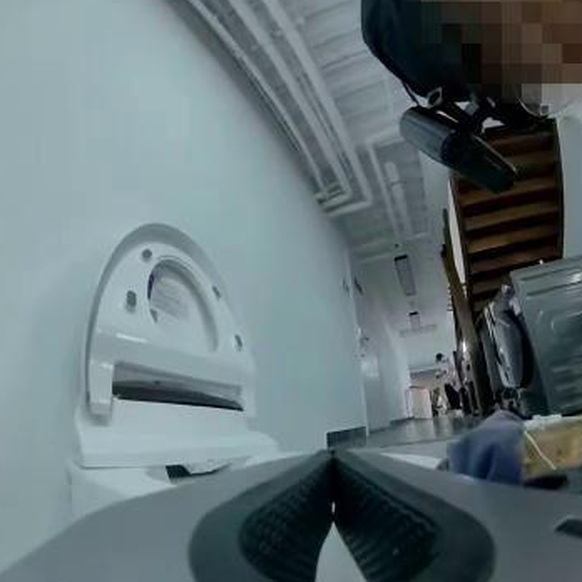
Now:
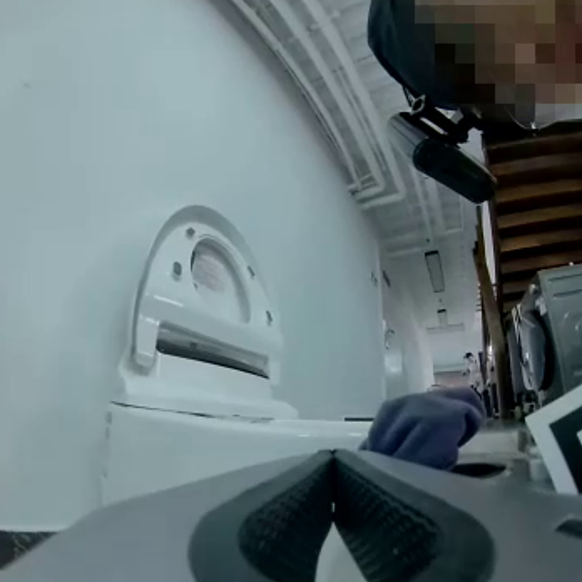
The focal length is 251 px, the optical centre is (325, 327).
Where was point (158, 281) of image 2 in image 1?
[110, 316]
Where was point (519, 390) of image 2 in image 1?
[497, 387]
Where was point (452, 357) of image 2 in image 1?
[425, 357]
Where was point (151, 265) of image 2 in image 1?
[101, 297]
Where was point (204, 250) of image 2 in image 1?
[164, 272]
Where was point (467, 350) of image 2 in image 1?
[439, 350]
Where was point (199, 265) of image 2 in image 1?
[159, 289]
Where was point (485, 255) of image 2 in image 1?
[454, 256]
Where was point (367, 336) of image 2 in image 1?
[342, 347]
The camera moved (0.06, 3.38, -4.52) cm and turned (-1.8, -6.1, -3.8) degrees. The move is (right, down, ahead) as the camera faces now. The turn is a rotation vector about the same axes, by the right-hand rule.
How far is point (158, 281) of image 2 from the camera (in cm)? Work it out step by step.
Same point in image 1: (110, 316)
Lens distortion: too large to triangulate
Depth ≈ 42.2 cm
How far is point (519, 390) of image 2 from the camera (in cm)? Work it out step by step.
Same point in image 1: (497, 387)
Lens distortion: too large to triangulate
Depth ≈ 186.1 cm
